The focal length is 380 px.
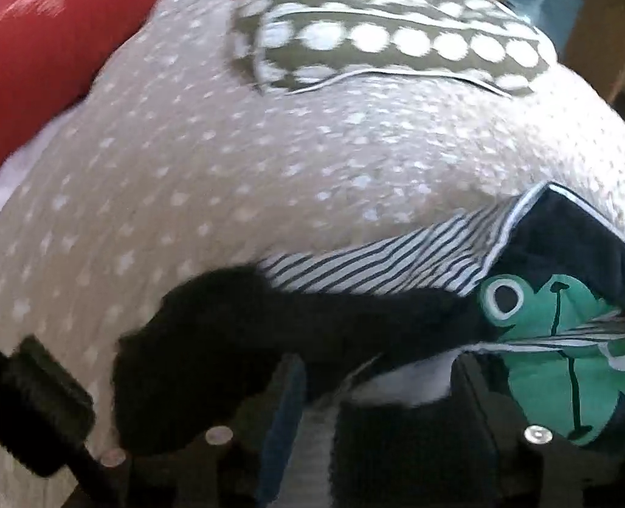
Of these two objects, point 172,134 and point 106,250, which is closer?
point 106,250

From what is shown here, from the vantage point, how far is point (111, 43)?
38.4 cm

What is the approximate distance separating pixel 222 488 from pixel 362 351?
0.109 metres

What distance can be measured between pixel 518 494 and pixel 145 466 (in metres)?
0.080

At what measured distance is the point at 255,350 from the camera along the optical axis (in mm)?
155

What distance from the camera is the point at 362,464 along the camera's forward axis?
158 millimetres

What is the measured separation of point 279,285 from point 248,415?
9.6 cm

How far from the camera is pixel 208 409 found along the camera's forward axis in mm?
145

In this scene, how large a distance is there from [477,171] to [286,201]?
0.571ft

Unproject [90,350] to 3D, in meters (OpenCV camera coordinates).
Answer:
(-0.138, 0.055, 0.195)

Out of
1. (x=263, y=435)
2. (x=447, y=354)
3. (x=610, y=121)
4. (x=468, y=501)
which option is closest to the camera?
(x=263, y=435)

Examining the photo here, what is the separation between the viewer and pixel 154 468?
68 mm

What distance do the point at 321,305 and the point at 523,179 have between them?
258mm

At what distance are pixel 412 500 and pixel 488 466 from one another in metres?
0.104

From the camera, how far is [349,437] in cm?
16.7

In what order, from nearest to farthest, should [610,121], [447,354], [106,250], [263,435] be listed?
1. [263,435]
2. [447,354]
3. [106,250]
4. [610,121]

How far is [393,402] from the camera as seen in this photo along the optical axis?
17.5 centimetres

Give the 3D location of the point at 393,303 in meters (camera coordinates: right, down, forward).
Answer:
(0.038, 0.023, 0.174)

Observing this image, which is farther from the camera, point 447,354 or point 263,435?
point 447,354

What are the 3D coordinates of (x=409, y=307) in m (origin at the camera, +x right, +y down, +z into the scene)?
(0.046, 0.026, 0.174)

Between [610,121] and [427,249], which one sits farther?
[610,121]

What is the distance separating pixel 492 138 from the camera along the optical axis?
350 mm

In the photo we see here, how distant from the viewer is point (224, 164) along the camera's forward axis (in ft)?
0.997
